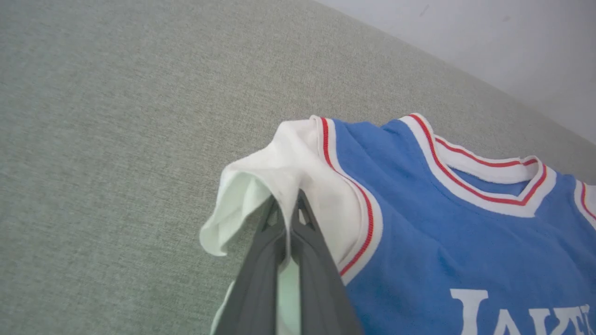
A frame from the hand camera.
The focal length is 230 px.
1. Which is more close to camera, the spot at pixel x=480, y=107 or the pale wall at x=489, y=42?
The spot at pixel x=480, y=107
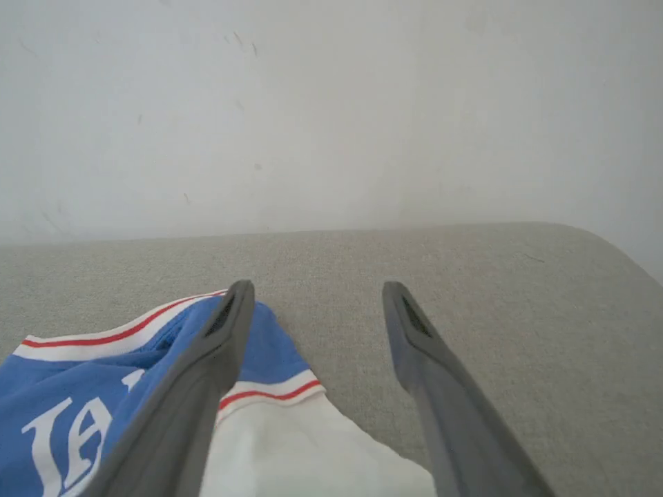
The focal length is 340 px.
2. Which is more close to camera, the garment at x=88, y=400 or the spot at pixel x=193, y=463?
The spot at pixel x=193, y=463
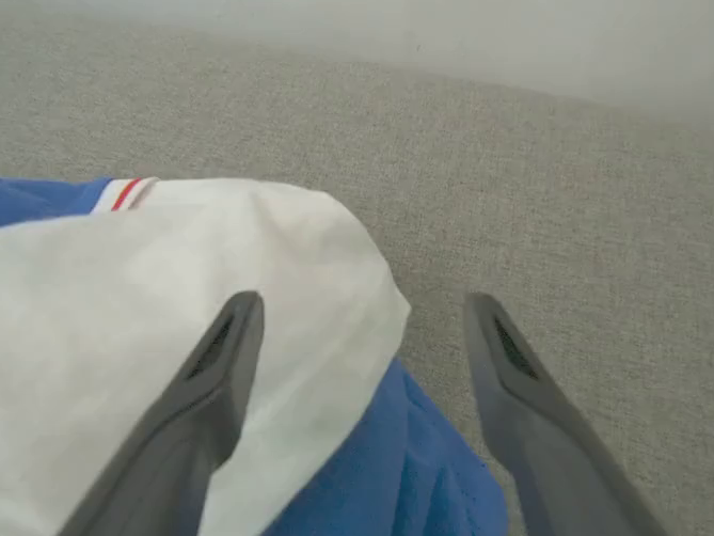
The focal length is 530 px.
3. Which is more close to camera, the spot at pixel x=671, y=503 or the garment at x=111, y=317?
The garment at x=111, y=317
